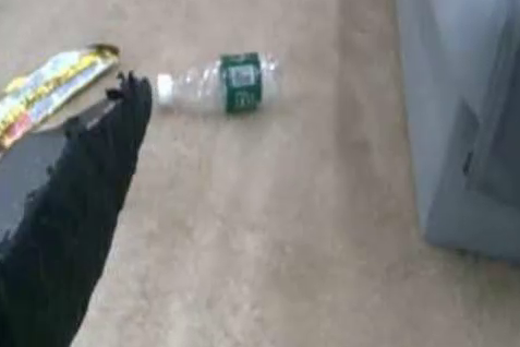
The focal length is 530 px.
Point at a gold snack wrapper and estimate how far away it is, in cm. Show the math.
Location: (36, 94)
Opposite edges: (33, 71), (60, 107)
Size in the image = sqrt((60 - 33)^2 + (107 - 71)^2) = 45 px
Physical size: about 6.2 cm
Depth = focal length * physical size / size in the image = 530 * 6.2 / 45 = 73.0 cm
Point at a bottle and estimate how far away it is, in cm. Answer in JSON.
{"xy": [239, 83], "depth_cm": 78.0}
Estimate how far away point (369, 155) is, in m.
0.80
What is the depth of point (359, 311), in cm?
61.5
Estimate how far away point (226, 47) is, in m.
0.92
